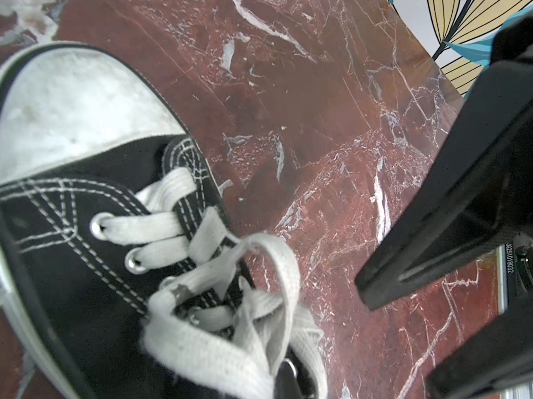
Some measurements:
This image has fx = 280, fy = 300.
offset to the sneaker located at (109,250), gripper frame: left by 2.3 inches; up by 1.2 inches; forward by 1.0 inches
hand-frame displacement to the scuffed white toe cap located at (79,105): left by 2.8 inches; up by 2.9 inches; forward by 1.9 inches
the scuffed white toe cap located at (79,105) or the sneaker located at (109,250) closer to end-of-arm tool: the sneaker
